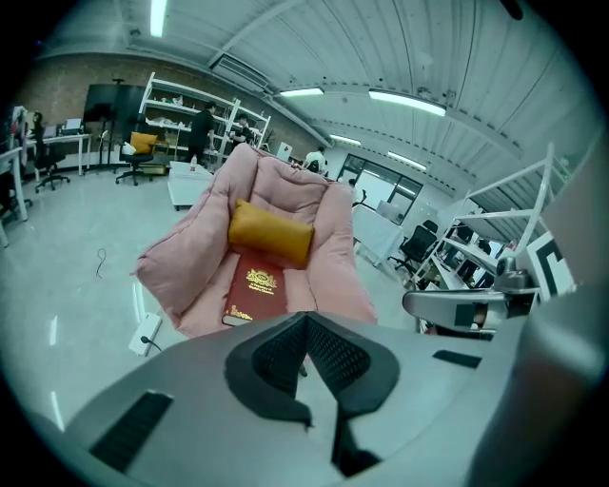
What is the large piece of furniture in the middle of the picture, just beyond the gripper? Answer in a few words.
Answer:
A pink padded armchair
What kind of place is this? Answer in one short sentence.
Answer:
It is a large indoor workspace with shelves, desks and a shiny pale floor.
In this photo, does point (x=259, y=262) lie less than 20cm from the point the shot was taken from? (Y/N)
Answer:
N
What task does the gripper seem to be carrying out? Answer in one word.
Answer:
Grasping
